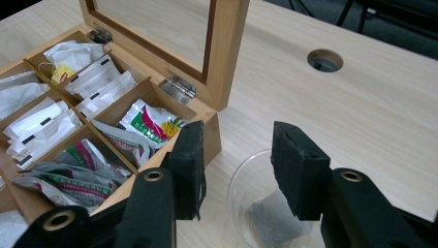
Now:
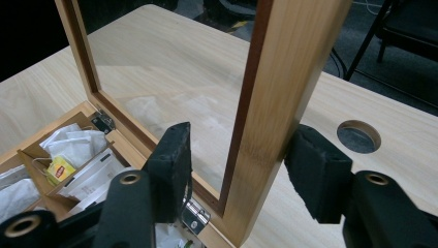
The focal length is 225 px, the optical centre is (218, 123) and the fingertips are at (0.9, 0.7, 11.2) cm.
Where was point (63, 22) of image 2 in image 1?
out of view
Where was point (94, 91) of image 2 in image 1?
[91, 10]
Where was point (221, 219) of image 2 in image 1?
[205, 86]
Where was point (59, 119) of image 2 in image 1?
[59, 36]
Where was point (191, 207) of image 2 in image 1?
[179, 87]
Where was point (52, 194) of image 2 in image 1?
[60, 88]
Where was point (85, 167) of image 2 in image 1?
[87, 68]
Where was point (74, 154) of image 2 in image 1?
[76, 63]
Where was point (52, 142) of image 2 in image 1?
[55, 51]
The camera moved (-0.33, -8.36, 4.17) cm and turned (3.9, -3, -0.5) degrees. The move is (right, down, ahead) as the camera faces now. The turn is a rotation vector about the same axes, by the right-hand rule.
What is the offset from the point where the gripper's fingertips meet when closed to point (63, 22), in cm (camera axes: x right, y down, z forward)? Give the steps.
In image 1: out of view, so can't triangulate
Depth ≈ 20.2 cm
Right of the camera ≈ -14.1 cm
Down from the camera ≈ -9.2 cm
Offset = (right, down, depth) - fingertips = (-14.1, -9.2, 20.2) - (0.9, 0.7, 11.2) = (-15.0, -9.9, 9.0) cm
Would closing now pinch that exact spot? no
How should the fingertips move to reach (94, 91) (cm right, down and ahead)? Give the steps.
In image 1: (91, 10)
Lens distortion: small
Corrected for the turn = (91, 10) rotated by (-3.9, 3, 0.5) degrees = (111, 30)
Shift in y = 30 - 91 = -61 px
Pixels from centre = 30 - 123 = -93 px
Depth = (focal length · move down - pixels from centre · move ahead) / shift = (225 · (-8.36) - (-93) · 4.17) / (-61) = (-1881 - (-387.81)) / (-61) = -1493.19 / (-61) = 24.5 cm
Right of the camera = (x - centre x) · depth / focal length = (94 - 218) · 24.5 / 225 = -13.5 cm
Down from the camera = (y - centre y) · depth / focal length = (91 - 123) · 24.5 / 225 = -3.5 cm
Offset = (right, down, depth) - fingertips = (-13.5, -3.5, 24.5) - (0.9, 0.7, 11.2) = (-14.4, -4.2, 13.3) cm
Would closing now pinch that exact spot? no
